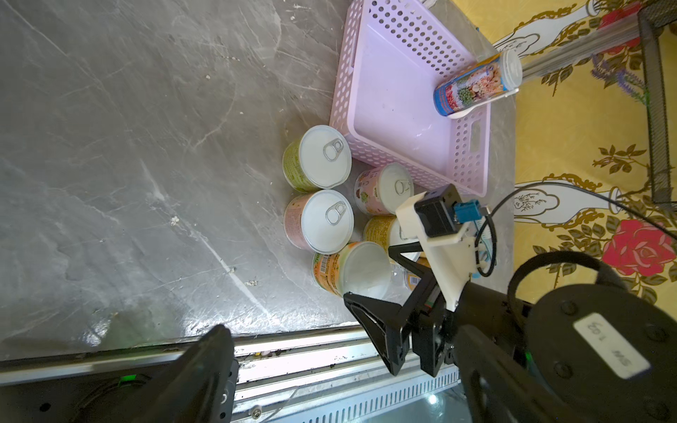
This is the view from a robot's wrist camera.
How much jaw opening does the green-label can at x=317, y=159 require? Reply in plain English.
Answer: My estimate is 91 mm.
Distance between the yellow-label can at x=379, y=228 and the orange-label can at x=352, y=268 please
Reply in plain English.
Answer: Close to 104 mm.
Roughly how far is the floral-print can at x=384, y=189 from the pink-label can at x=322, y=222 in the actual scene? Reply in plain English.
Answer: My estimate is 113 mm.
